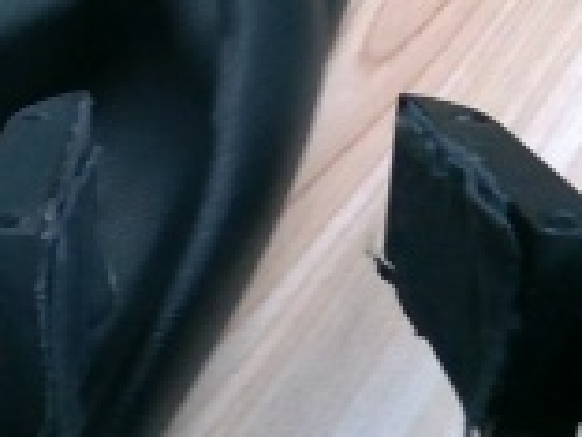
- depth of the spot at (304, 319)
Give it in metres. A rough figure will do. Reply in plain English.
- Along the camera's viewing axis, the spot at (304, 319) is 0.15 m out.
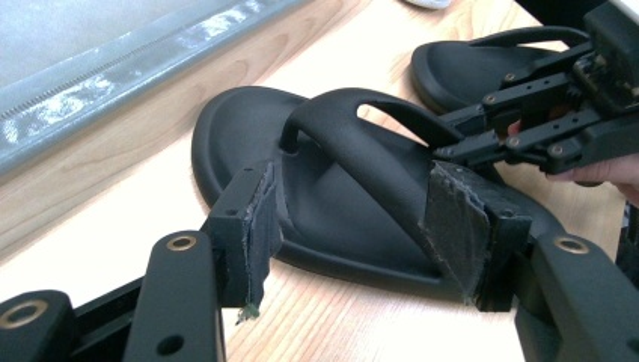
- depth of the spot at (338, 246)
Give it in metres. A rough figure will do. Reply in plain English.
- Along the camera's viewing axis, the spot at (338, 246) is 0.20 m out.
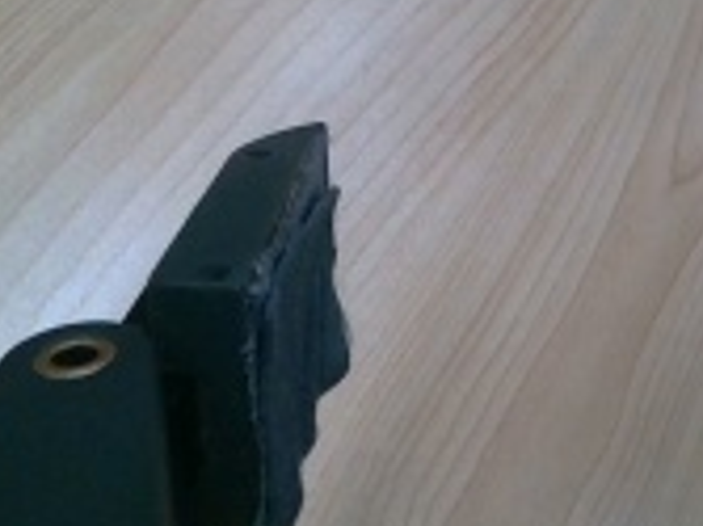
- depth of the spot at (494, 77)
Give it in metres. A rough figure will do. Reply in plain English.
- Along the camera's viewing axis, the spot at (494, 77) is 0.23 m out.
